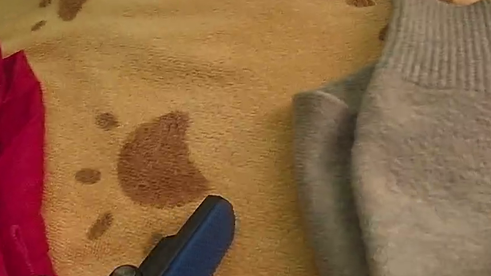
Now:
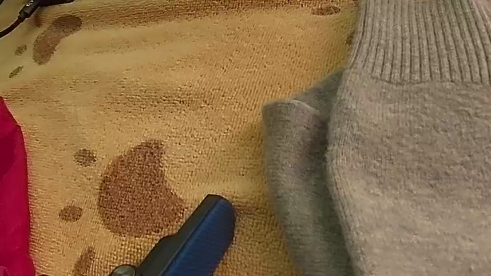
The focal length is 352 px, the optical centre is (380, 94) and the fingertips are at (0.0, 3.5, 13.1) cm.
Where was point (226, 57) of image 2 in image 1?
[259, 37]
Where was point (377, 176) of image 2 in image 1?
[397, 174]
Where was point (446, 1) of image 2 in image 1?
[477, 10]
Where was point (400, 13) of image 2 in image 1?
[433, 16]
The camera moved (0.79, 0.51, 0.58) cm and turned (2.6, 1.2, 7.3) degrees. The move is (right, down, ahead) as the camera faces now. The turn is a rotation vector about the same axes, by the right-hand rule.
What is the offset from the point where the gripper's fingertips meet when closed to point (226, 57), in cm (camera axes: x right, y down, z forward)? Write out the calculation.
Same point in image 1: (259, 37)
Lens distortion: too large to triangulate
Estimated depth ~ 14.9 cm
Right of the camera ~ -7.0 cm
Down from the camera ~ -1.7 cm
Offset = (right, down, depth) - fingertips = (-7.0, -1.7, 14.9) - (0.0, 3.5, 13.1) = (-7.0, -5.2, 1.8) cm
Between the fingers? no
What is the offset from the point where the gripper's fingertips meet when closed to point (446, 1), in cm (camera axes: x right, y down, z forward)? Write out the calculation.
Same point in image 1: (477, 10)
Lens distortion: too large to triangulate
Estimated depth ~ 16.5 cm
Right of the camera ~ 3.2 cm
Down from the camera ~ -4.5 cm
Offset = (right, down, depth) - fingertips = (3.2, -4.5, 16.5) - (0.0, 3.5, 13.1) = (3.2, -8.0, 3.4) cm
Between the fingers? no
